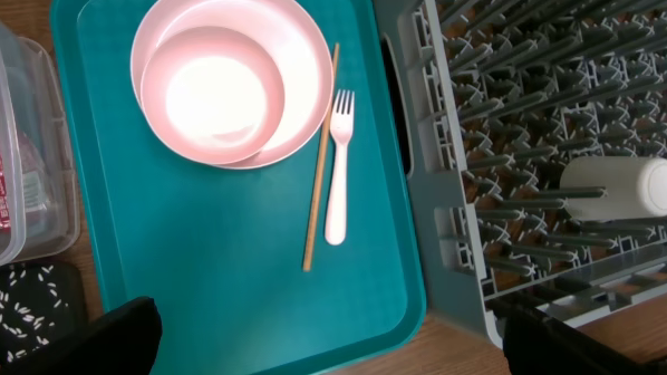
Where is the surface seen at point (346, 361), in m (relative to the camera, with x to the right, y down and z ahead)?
(0.013, 0.175, 0.363)

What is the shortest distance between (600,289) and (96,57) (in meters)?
0.554

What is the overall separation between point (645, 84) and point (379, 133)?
34.4 cm

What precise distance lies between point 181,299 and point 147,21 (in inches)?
10.12

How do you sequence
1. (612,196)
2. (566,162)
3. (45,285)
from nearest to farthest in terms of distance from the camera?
1. (45,285)
2. (612,196)
3. (566,162)

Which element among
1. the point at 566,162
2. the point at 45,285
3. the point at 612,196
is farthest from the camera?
the point at 566,162

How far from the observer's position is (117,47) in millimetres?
336

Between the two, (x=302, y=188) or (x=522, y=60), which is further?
(x=522, y=60)

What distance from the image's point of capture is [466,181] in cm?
42.1

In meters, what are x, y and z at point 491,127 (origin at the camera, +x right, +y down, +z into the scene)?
(0.186, -0.070, 0.427)

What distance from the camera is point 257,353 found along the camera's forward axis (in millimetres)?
354

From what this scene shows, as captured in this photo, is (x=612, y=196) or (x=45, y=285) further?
(x=612, y=196)

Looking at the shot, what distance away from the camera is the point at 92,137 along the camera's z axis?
32.3 cm

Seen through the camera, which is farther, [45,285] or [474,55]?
[474,55]

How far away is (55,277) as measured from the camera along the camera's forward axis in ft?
1.019

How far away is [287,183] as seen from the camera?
0.369 m

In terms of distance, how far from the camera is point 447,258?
1.148 feet

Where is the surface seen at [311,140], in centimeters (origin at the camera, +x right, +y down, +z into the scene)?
(-2.2, -4.9, 37.7)

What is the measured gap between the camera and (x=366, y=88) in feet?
1.298

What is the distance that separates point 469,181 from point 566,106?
164mm

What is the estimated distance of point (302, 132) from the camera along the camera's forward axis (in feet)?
1.204

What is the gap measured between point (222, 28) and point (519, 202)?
358mm

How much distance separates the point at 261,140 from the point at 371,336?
23.6cm
